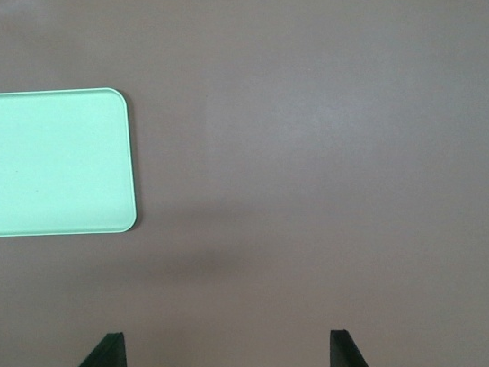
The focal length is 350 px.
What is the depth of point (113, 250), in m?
0.679
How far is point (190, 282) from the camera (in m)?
0.685
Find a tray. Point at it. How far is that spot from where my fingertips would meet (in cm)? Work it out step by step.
Where the fingertips would meet: at (228, 335), depth ~ 16.4 cm
Tray: at (46, 156), depth ~ 65.0 cm
Ahead = object depth - fingertip depth = 65.0 - 16.4 = 48.6 cm
Right of the fingertips ~ -37.5 cm
Down from the fingertips ~ -16.0 cm
Distance = sqrt(ahead**2 + right**2 + down**2) = sqrt(48.6**2 + (-37.5)**2 + (-16.0)**2) = 63.4 cm
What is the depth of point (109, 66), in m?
0.625
